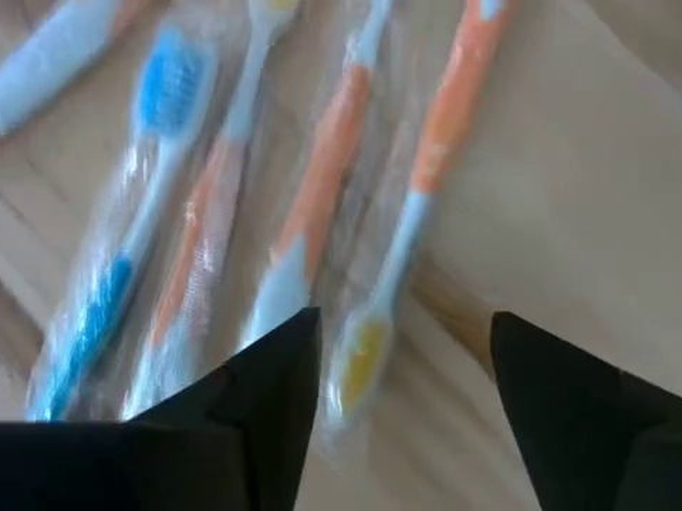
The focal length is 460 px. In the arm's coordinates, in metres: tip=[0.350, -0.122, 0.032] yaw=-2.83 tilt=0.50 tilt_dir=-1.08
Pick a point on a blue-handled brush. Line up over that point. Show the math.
Blue-handled brush: pixel (174, 94)
Spot straight below the gripper: (412, 337)
Error right in the image ≈ -0.066 m
Error up in the image ≈ 0.070 m
Image right, in the arm's axes = (cos(yaw), sin(yaw)) = (cos(-2.83), sin(-2.83)) = (-0.952, -0.307)
Image up, in the arm's axes = (-sin(yaw), cos(yaw)) = (0.307, -0.952)
Move = error right · image right + error up · image up = -0.066 · (-0.952, -0.307) + 0.070 · (0.307, -0.952) = (0.084, -0.046) m
Goal = tip + move = (0.350, -0.122) + (0.084, -0.046) = (0.434, -0.168) m
Length of the move = √(0.084² + (-0.046)²) = 0.096 m
Lined up before the move (within 0.02 m)? 0.096 ≥ 0.02, so no
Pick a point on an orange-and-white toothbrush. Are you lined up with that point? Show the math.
Orange-and-white toothbrush: pixel (367, 338)
Spot straight below the gripper: (412, 337)
Error right in the image ≈ -0.013 m
Error up in the image ≈ 0.000 m
Image right, in the arm's axes = (cos(yaw), sin(yaw)) = (cos(-2.83), sin(-2.83)) = (-0.952, -0.307)
Image up, in the arm's axes = (-sin(yaw), cos(yaw)) = (0.307, -0.952)
Move = error right · image right + error up · image up = -0.013 · (-0.952, -0.307) + 0.000 · (0.307, -0.952) = (0.012, 0.004) m
Goal = tip + move = (0.350, -0.122) + (0.012, 0.004) = (0.362, -0.118) m
Length of the move = √(0.012² + 0.004²) = 0.013 m
Lined up (within 0.02 m)? 0.013 < 0.02, so yes
